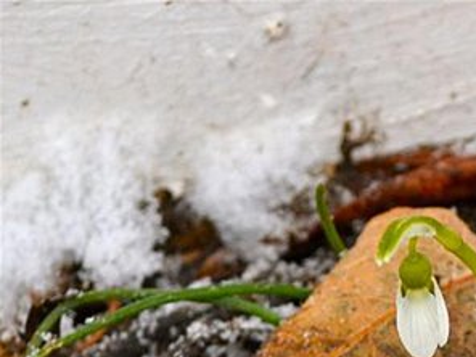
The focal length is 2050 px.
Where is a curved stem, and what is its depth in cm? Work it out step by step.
Position in the image: (328, 222)
Opposite edges: (317, 185), (340, 256)
Size in pixels = sqrt((340 - 317)**2 + (256 - 185)**2) = 75 px
Real size ~ 1.5 cm
Distance = focal length * real size / size in pixels = 2050 * 1.5 / 75 = 41.0 cm
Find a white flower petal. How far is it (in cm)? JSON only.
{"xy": [417, 324], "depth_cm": 36.2}
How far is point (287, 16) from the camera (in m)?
0.42
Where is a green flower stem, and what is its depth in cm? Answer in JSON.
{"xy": [462, 254], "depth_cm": 36.4}
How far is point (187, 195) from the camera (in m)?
0.44
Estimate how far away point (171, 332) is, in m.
0.42
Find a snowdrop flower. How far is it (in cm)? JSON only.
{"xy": [420, 307], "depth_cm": 36.1}
